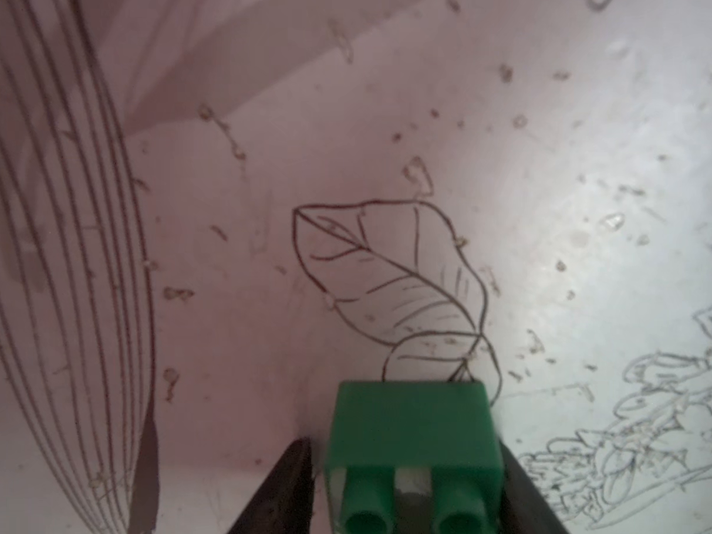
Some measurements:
Between the surface at (x=164, y=371) and the surface at (x=253, y=63), the one that lies farther from the camera is the surface at (x=164, y=371).
Measured from the camera, the closer of the green brick located at (x=414, y=425) and the surface at (x=537, y=73) is the surface at (x=537, y=73).
The camera sees the surface at (x=707, y=372) at a depth of 0.076 m.
